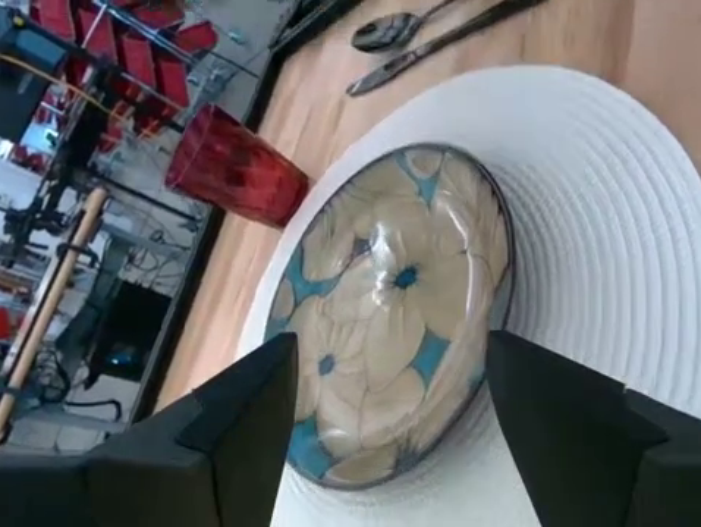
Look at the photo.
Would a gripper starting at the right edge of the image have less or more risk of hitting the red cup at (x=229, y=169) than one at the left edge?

less

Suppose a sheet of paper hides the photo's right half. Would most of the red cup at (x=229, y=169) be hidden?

no

